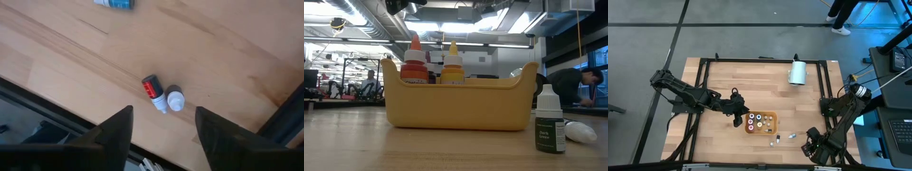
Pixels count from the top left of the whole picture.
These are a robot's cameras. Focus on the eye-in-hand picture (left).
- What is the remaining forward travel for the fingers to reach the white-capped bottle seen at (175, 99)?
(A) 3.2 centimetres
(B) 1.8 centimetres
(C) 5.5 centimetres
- C
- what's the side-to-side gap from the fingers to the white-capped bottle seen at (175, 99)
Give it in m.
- right 0.015 metres
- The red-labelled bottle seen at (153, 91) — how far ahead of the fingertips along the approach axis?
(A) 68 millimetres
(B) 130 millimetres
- A
